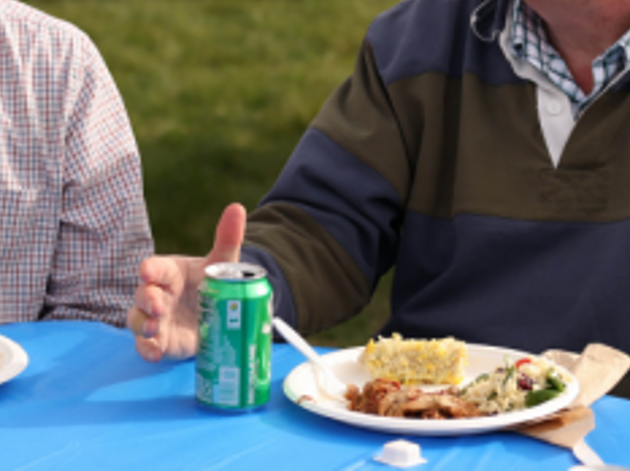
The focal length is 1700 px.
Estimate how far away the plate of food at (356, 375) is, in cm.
199.9
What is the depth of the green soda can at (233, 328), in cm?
196.9
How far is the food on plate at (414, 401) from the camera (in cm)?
197.4
